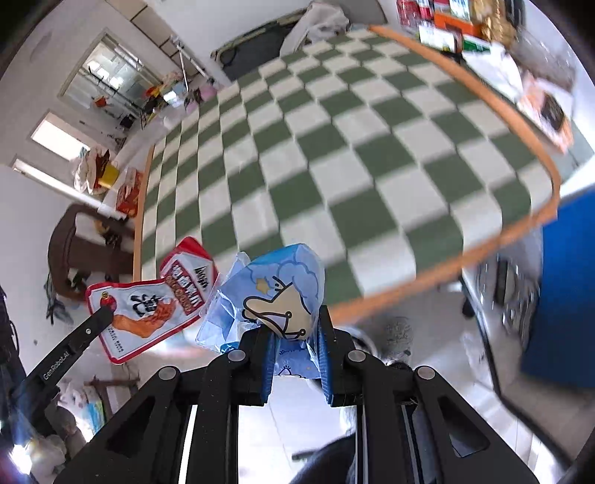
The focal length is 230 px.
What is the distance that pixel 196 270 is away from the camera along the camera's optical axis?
0.756 ft

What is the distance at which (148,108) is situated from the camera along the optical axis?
8.990 feet

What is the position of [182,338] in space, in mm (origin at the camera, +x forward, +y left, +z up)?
(351, 201, -156)

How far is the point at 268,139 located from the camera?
15.44 inches

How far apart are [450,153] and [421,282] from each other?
195mm

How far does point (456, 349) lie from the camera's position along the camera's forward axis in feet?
2.114

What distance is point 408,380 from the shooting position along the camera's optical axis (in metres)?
0.065

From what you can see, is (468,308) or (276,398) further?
(276,398)

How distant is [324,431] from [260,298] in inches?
41.83

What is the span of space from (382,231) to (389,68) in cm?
39.0

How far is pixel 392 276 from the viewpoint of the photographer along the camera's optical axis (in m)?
0.264

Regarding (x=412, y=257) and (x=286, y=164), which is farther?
(x=286, y=164)

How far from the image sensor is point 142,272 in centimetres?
43.0

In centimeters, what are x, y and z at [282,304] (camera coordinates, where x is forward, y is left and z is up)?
(10.0, 0.6, -2.4)

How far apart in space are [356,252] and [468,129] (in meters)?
0.287

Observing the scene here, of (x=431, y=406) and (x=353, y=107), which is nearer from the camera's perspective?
(x=431, y=406)

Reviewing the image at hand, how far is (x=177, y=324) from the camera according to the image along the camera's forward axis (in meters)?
0.219
